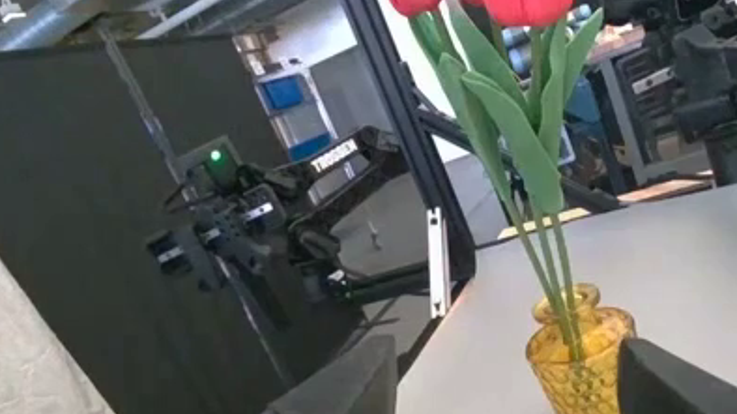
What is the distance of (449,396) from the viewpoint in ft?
1.717

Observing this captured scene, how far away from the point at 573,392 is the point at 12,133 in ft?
7.012

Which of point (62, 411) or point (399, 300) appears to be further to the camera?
point (62, 411)

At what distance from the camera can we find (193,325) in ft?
8.011

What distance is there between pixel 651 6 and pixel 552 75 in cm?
38.4

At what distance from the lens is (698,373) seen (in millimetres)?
81

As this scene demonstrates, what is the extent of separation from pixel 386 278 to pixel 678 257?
1.460 feet

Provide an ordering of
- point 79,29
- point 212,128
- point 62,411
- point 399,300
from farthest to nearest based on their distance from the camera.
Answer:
point 79,29
point 212,128
point 62,411
point 399,300

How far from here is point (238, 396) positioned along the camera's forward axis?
252.6 centimetres

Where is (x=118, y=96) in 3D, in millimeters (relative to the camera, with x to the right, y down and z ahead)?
(-923, -409, 2469)

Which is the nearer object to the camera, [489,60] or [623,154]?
[489,60]

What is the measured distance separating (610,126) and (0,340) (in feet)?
8.258

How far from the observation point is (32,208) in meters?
2.048

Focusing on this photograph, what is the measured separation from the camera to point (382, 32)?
758 mm

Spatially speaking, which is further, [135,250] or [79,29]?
[79,29]

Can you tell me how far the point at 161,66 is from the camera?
2699 mm

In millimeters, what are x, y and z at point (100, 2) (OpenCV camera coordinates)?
(-1820, -1396, 4590)

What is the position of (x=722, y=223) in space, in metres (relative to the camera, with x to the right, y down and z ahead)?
(0.380, 0.017, 0.600)

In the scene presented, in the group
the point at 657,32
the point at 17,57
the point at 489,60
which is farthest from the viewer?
the point at 17,57

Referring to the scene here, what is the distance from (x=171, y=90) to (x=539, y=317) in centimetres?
256.2

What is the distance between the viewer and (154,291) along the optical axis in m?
2.339

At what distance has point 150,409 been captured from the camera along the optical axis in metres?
2.177

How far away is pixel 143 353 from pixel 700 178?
199.1cm
